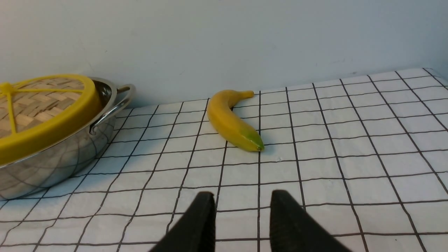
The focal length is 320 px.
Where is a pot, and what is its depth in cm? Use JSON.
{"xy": [35, 172], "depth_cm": 38.7}
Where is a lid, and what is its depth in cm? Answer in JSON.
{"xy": [50, 104], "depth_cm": 43.2}
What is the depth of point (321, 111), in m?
0.476
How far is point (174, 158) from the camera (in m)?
0.440
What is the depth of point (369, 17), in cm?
48.9
